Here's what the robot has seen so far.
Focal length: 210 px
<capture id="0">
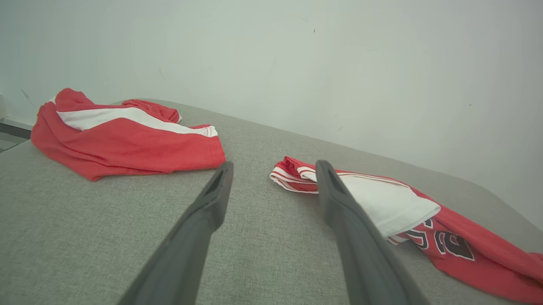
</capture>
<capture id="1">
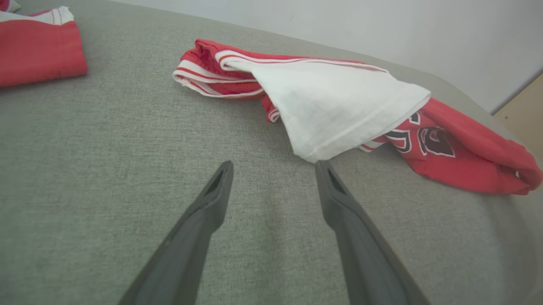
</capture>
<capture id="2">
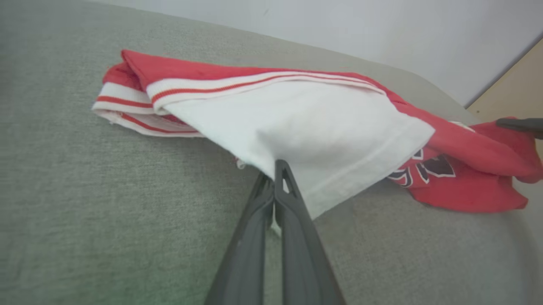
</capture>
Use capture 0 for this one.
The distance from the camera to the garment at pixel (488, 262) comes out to 24.8 centimetres.
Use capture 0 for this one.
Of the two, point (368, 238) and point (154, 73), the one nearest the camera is point (368, 238).
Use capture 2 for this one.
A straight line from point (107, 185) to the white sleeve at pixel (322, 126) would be 12.1 centimetres long.
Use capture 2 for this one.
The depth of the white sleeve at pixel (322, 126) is 12.0 centimetres.
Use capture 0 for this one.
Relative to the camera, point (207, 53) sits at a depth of 58.5 centimetres.
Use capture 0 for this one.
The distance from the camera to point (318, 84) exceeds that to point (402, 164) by 9.6 centimetres.
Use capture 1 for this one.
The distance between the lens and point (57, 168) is 11.5 centimetres.
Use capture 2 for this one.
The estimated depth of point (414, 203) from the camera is 19.2 centimetres.
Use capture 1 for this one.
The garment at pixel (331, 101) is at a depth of 14.7 centimetres.
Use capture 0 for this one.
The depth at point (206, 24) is 55.2 centimetres.
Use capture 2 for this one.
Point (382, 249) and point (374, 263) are 1.5 centimetres apart.
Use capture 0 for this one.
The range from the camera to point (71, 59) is 58.4 centimetres.
